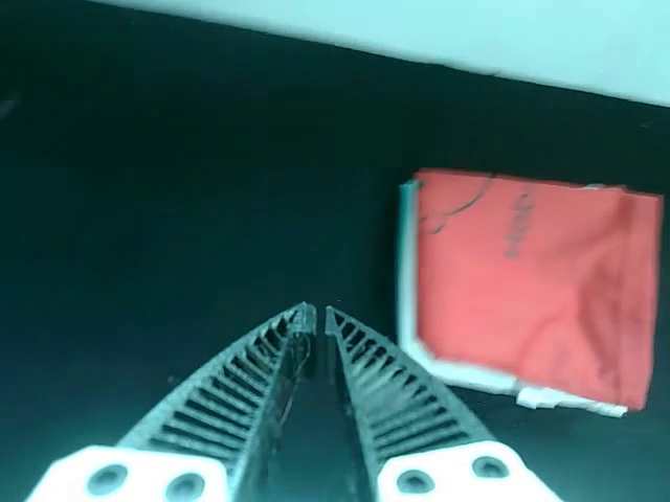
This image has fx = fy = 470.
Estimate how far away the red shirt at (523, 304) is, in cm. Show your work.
True size ≈ 15.4 cm
Endpoints: (515, 395), (536, 181)
Apparent size = sqrt((536 - 515)^2 + (395 - 181)^2) = 215 px
Distance = focal length * true size / apparent size = 470 * 15.4 / 215 = 33.7 cm
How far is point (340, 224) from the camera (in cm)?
38.5
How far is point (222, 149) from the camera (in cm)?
40.2
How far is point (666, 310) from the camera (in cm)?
37.9
